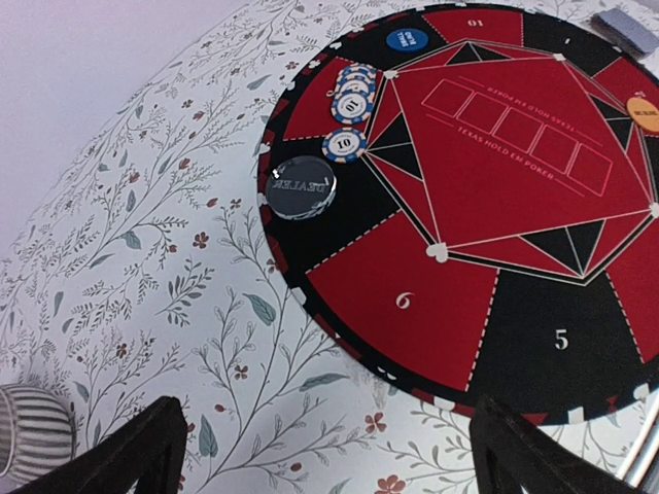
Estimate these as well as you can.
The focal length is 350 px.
Between point column 71, row 344 and point column 197, row 414, the object deeper in the scene is point column 71, row 344.
The Euclidean distance from point column 71, row 344 to point column 500, row 114 measures 0.481 m.
A string stretched from point column 134, row 93 to point column 267, row 168 would measure 0.329 m.
